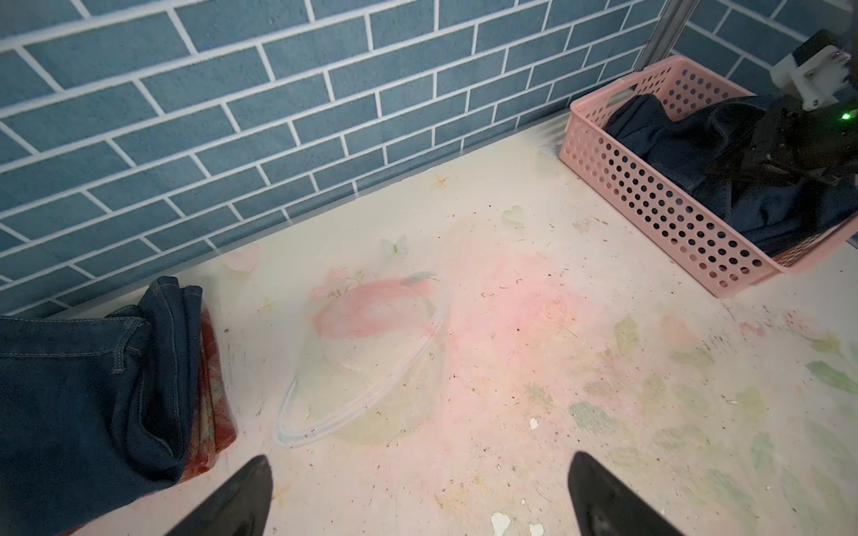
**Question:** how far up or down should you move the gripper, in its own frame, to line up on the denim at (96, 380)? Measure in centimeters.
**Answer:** You'd move 12.9 cm down.

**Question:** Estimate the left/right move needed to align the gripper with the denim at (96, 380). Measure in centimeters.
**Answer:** Roughly 33.2 cm to the left.

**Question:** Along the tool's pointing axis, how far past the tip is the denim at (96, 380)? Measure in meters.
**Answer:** 0.183 m in the pointing direction.

